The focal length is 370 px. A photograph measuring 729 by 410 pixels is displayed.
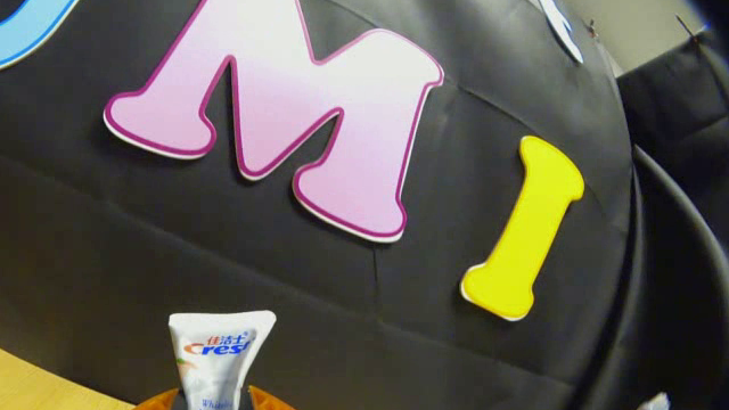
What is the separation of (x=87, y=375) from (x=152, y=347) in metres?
0.107

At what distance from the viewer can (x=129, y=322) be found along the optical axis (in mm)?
313

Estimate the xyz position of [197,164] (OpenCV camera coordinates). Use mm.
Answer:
(-165, -49, 337)

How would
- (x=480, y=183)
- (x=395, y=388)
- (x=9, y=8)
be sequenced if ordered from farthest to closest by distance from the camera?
1. (x=480, y=183)
2. (x=395, y=388)
3. (x=9, y=8)

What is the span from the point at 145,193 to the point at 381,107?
11.61 inches

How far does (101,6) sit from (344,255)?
0.437 metres

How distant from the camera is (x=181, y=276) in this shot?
335 millimetres

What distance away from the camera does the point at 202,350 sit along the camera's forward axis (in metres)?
0.117

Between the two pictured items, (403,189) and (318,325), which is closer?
(318,325)

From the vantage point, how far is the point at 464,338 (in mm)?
499

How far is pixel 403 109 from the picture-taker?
1.493 feet

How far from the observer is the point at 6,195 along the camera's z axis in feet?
0.801

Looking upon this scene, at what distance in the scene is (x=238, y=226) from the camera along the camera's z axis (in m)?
0.357

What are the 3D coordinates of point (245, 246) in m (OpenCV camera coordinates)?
(-0.123, 0.049, 0.361)

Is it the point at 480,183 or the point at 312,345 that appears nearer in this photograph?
the point at 312,345

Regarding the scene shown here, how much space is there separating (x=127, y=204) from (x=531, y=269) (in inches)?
23.44

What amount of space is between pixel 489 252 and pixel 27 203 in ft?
1.966

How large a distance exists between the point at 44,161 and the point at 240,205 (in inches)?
8.70

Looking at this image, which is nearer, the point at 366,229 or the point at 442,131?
the point at 366,229

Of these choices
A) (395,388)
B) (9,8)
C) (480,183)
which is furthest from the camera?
(480,183)

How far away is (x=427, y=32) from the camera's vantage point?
505 mm

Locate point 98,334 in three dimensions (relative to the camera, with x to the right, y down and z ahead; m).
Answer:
(-0.282, 0.166, 0.299)

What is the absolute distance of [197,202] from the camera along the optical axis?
0.338 meters
